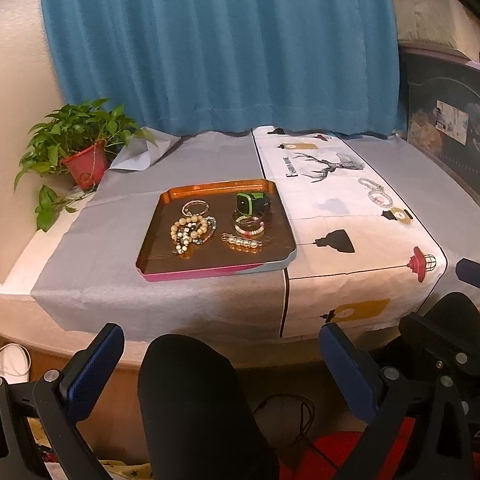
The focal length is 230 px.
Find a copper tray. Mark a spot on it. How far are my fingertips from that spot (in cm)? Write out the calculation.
Where the fingertips would meet: at (221, 317), depth ≈ 13.1 cm
Copper tray: at (215, 258), depth ≈ 35.9 cm
Ahead = object depth - fingertip depth = 35.9 - 13.1 = 22.8 cm
Right of the fingertips ≈ -0.9 cm
Down from the fingertips ≈ -3.2 cm
Total distance = √(ahead² + right² + down²) = √(22.8² + (-0.9)² + (-3.2)²) = 23.0 cm
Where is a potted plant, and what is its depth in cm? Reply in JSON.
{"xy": [83, 137], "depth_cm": 53.7}
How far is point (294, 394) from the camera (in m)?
0.634
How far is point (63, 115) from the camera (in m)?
0.489
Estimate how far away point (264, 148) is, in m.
0.657
